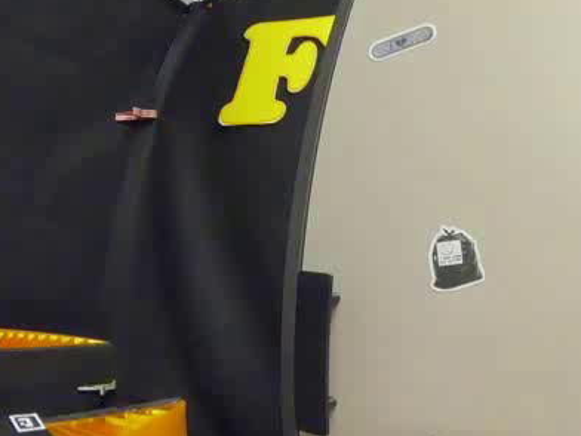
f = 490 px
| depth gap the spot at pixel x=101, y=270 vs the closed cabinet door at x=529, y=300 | 33 in |
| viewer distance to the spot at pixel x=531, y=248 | 12 in |
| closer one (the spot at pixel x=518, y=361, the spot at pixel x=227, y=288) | the spot at pixel x=518, y=361 |
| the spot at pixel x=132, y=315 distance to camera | 46 in |
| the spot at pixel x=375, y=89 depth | 16 in |
